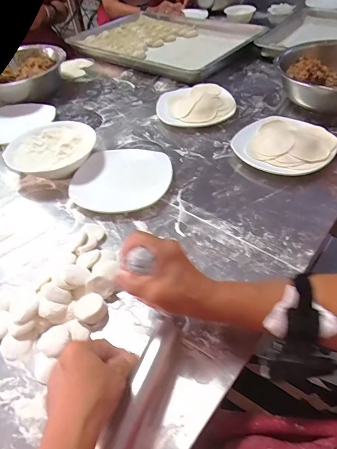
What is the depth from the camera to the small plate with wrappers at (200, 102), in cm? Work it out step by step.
Edge pixels: (158, 116), (233, 98)
Real size across the view: about 18.6 cm
Size in the image = sqrt((233 - 158)^2 + (116 - 98)^2) = 77 px
Focal length: about 320 px
Depth = focal length * real size / size in the image = 320 * 18.6 / 77 = 77.3 cm
